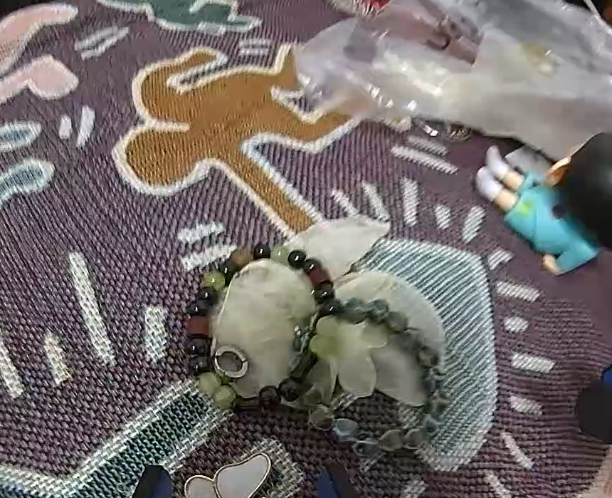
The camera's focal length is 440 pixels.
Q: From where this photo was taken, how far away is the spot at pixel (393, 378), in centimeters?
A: 16.7 centimeters
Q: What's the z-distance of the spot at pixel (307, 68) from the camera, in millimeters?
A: 226 millimeters
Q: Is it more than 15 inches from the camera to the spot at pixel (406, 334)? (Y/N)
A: N
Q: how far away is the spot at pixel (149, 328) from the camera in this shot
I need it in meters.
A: 0.156 meters
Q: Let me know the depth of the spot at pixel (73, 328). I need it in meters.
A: 0.148 meters
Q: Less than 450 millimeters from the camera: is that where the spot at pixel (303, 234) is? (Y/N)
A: Y
